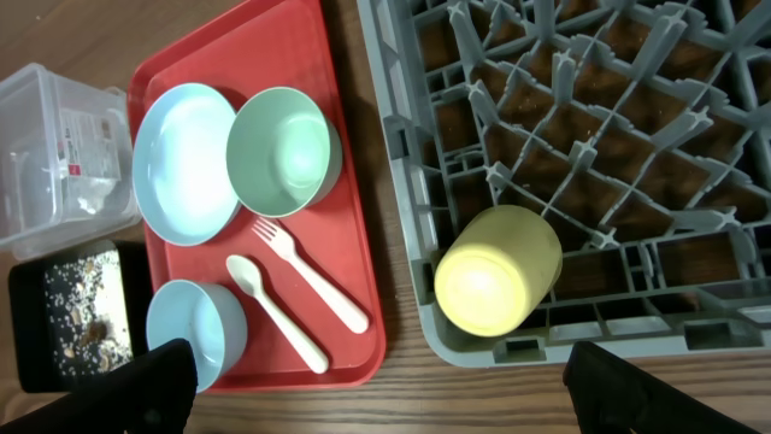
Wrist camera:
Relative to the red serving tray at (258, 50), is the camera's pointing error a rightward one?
yes
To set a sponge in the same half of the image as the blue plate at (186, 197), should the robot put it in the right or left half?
left
